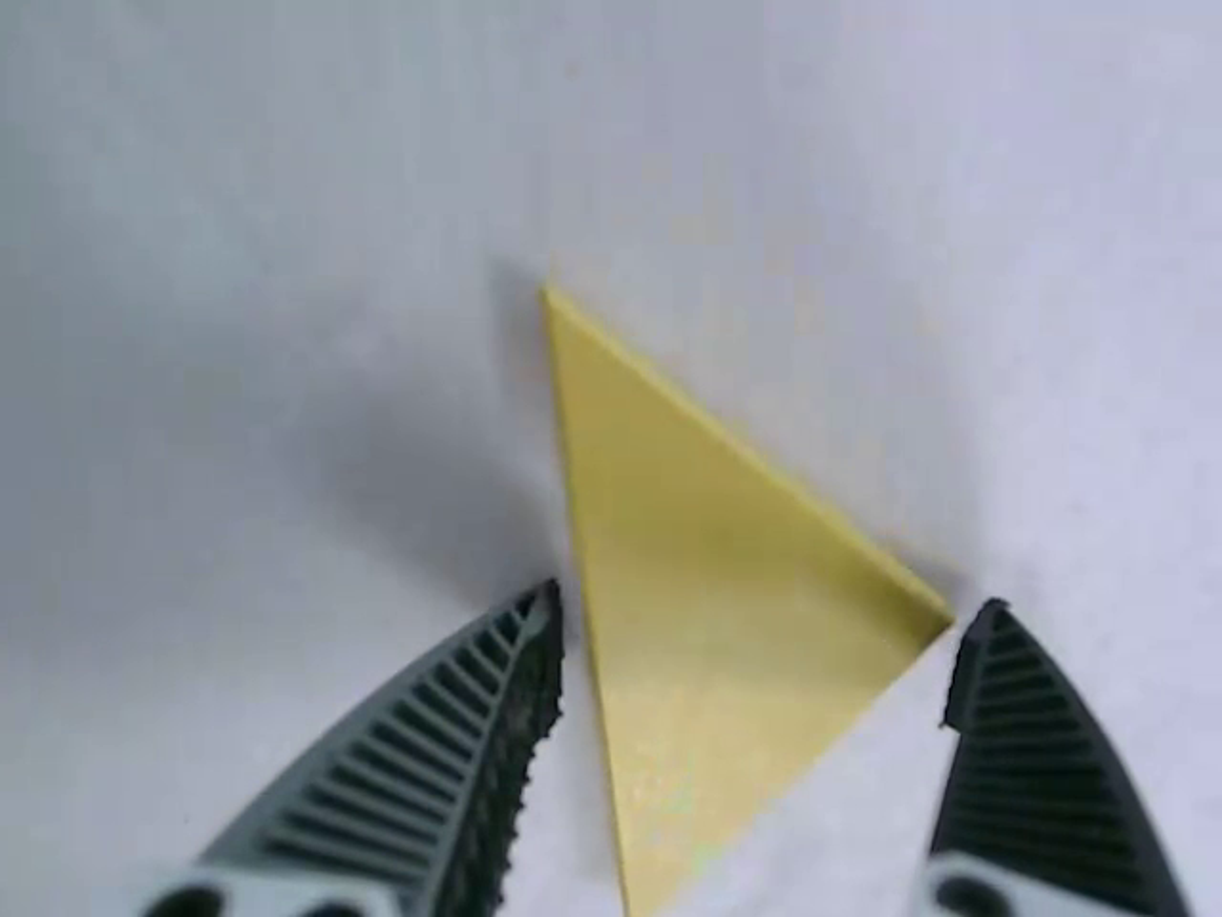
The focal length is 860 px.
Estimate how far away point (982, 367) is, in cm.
11.6
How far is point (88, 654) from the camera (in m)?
0.123
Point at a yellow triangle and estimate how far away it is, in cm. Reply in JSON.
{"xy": [749, 621], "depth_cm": 12.2}
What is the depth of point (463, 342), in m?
0.112
